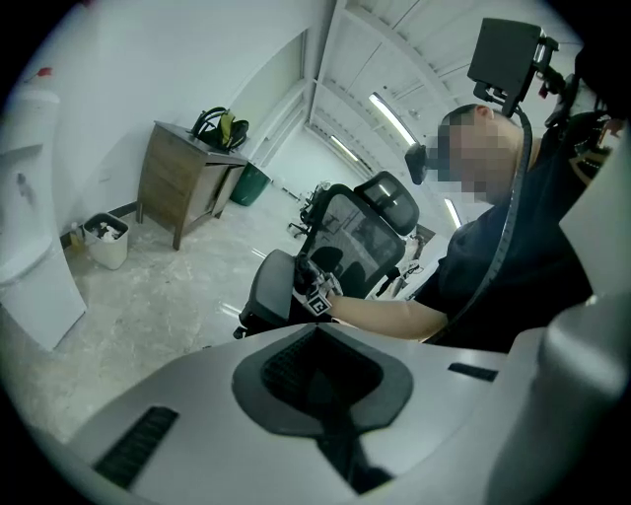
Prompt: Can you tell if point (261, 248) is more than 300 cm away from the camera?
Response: No

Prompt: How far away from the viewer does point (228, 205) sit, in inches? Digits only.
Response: 76.6

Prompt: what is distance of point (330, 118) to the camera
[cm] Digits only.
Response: 363.2

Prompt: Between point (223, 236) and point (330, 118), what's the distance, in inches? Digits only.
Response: 184.7

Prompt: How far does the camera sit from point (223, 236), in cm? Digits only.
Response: 140.8

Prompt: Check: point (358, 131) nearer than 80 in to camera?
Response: No

